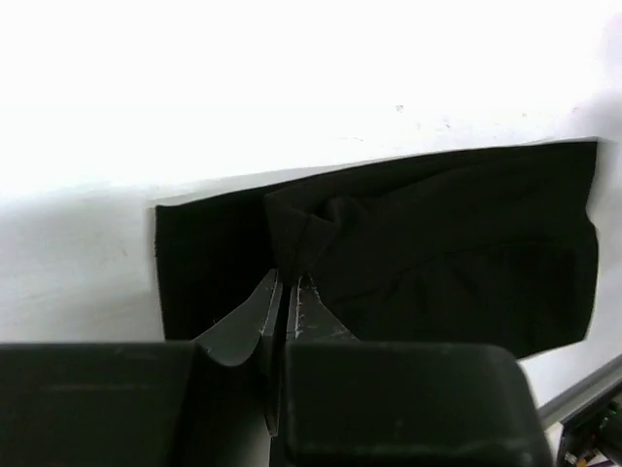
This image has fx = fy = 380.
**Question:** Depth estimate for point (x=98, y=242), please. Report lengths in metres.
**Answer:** Relative to the camera, point (x=98, y=242) sits at a depth of 0.151m.

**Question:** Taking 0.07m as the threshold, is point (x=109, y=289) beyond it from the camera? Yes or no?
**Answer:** yes

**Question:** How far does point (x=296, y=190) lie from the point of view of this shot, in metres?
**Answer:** Looking through the camera, point (x=296, y=190) is about 0.183m away.

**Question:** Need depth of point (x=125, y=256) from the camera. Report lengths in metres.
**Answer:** Point (x=125, y=256) appears at a camera distance of 0.157m.

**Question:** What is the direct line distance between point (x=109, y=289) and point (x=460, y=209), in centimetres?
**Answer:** Going straight from point (x=109, y=289) to point (x=460, y=209) covers 20.5cm.

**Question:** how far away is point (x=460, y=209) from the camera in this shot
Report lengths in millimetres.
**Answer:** The depth of point (x=460, y=209) is 245mm.

